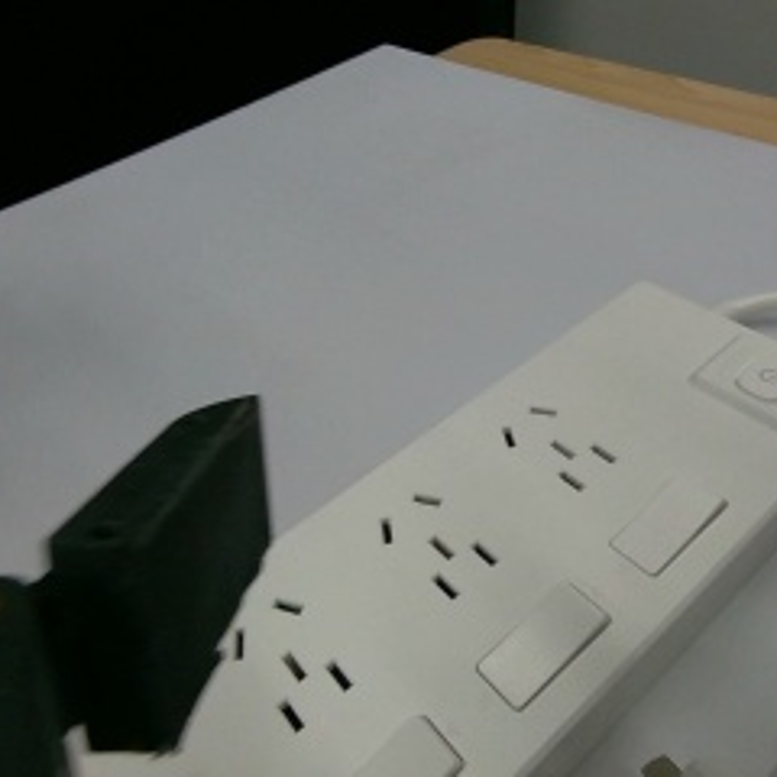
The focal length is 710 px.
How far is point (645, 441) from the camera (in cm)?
19.1
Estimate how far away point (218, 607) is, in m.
0.08
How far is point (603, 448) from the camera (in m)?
0.19
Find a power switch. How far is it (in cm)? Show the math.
Pixel: (545, 642)
Endpoints: (496, 691), (588, 599)
Size in pixels = √((588 − 496)² + (691 − 599)²) = 130 px
True size ≈ 2.9 cm
Distance from the camera = focal length × true size ÷ size in pixels = 710 × 2.9 ÷ 130 = 15.8 cm
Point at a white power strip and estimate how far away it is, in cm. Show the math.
Pixel: (477, 603)
Endpoints: (366, 478), (620, 714)
Size in pixels = √((620 − 366)² + (714 − 478)²) = 347 px
True size ≈ 8.6 cm
Distance from the camera = focal length × true size ÷ size in pixels = 710 × 8.6 ÷ 347 = 17.6 cm
